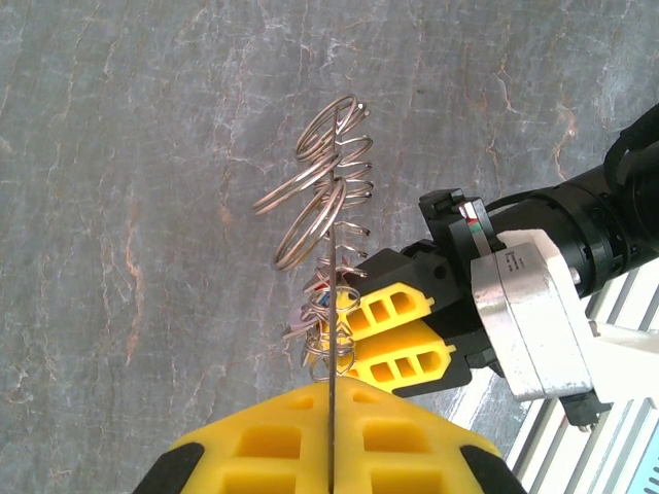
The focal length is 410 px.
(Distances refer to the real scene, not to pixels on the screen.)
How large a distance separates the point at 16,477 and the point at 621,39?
77.0 centimetres

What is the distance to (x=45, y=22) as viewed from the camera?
0.446 metres

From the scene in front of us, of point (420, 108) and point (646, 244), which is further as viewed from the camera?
point (420, 108)

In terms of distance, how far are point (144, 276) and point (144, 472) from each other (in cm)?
20.4

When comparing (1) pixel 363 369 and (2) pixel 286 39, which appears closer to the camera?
(1) pixel 363 369

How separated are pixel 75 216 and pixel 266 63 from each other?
26.3 cm

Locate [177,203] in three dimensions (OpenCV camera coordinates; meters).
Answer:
(-0.155, -0.047, 0.427)

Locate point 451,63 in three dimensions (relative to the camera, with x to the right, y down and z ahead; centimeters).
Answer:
(13.1, -19.0, 41.4)

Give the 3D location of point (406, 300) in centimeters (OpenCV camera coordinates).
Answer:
(3.9, 2.5, 19.1)

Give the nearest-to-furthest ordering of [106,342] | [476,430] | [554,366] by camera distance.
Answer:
1. [554,366]
2. [476,430]
3. [106,342]

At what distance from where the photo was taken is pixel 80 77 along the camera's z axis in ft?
1.445

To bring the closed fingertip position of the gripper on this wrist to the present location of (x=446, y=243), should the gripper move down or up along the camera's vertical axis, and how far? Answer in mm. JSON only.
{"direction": "up", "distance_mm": 37}

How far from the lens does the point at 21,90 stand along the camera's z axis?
44.5 centimetres

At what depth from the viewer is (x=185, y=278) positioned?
1.387ft

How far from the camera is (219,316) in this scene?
41.9 centimetres

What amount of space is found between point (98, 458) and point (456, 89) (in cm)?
53.5

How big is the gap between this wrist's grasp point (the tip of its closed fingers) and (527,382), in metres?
0.070

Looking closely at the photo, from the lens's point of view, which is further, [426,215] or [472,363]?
[426,215]

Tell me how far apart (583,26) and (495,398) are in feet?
1.263

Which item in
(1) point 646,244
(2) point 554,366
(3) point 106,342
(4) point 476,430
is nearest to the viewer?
(2) point 554,366

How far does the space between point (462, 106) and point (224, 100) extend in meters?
0.247

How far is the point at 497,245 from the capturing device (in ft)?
0.593

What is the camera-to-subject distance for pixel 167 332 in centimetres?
42.1

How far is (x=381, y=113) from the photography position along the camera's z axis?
416 mm

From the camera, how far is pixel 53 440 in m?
0.425

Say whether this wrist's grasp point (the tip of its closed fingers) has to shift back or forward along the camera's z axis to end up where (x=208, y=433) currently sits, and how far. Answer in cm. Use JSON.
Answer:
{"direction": "back", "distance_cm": 2.7}

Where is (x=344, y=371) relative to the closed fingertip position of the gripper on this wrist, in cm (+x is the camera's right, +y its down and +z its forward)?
(0.9, 2.7, 10.9)
